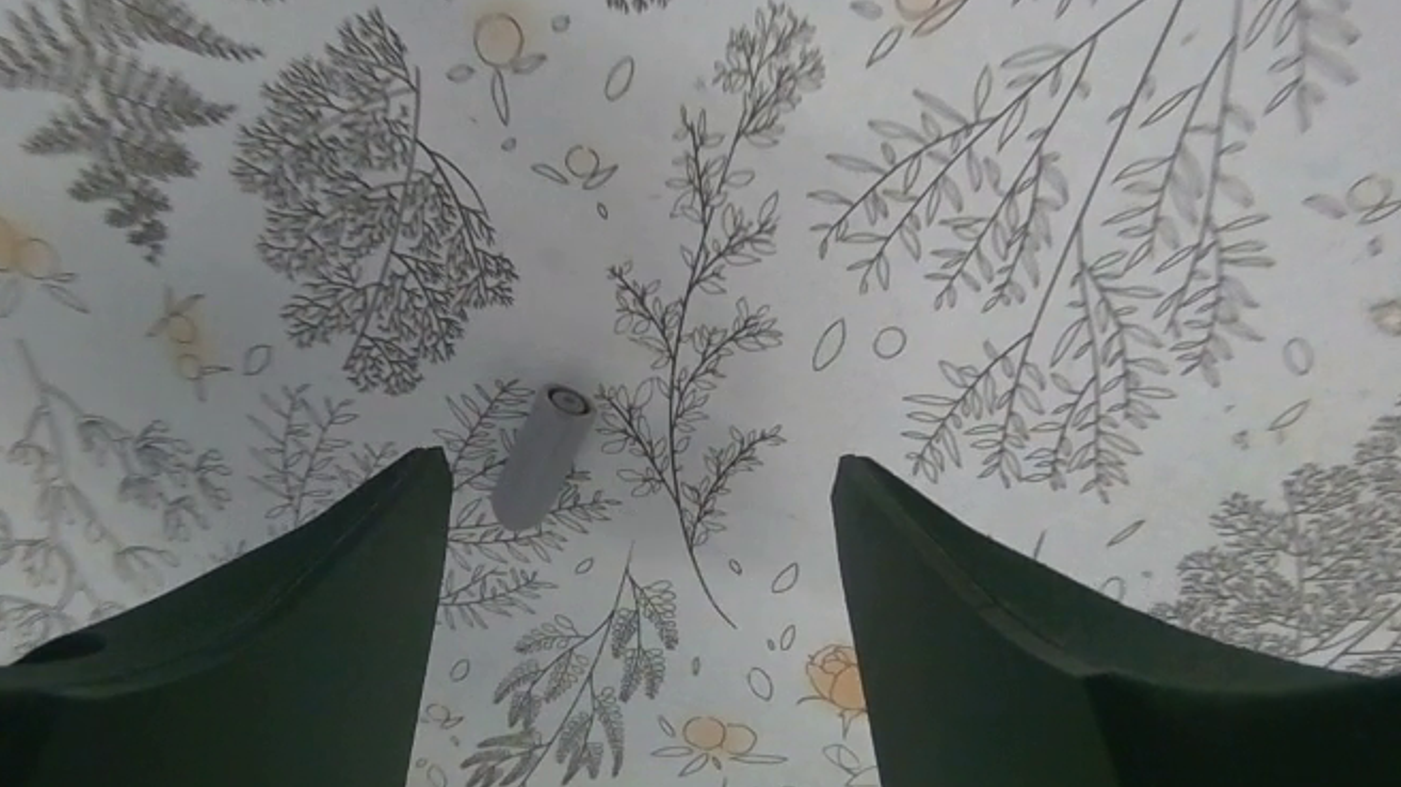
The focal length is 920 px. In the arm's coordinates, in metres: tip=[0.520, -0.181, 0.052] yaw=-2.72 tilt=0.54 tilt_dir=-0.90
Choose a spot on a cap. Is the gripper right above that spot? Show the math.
Cap: pixel (540, 457)
Spot straight below the gripper: (675, 378)
Offset right in the picture ≈ -0.027 m
Offset up in the picture ≈ -0.018 m
Picture right, in the arm's axes = (cos(yaw), sin(yaw)) = (cos(-2.72), sin(-2.72)) = (-0.912, -0.409)
Picture up, in the arm's axes = (-sin(yaw), cos(yaw)) = (0.409, -0.912)
Move = offset right × picture right + offset up × picture up = -0.027 × (-0.912, -0.409) + (-0.018) × (0.409, -0.912) = (0.017, 0.027) m
New position = tip + move = (0.520, -0.181) + (0.017, 0.027) = (0.537, -0.154) m
Length of the move = √(0.017² + 0.027²) = 0.032 m
Lined up (within 0.02 m)? 0.032 ≥ 0.02, so no
